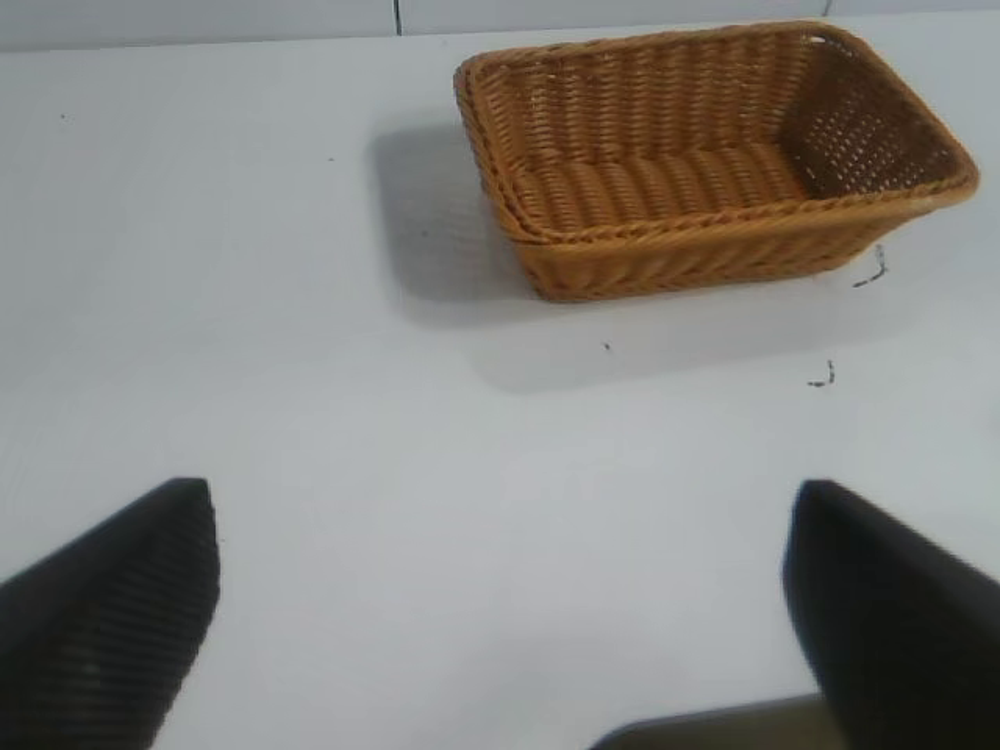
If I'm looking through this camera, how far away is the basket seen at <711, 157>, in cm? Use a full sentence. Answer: In camera coordinates, the basket seen at <711, 157> has a depth of 54.0 centimetres.
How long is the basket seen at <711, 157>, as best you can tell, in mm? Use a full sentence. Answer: The actual length of the basket seen at <711, 157> is close to 258 millimetres.
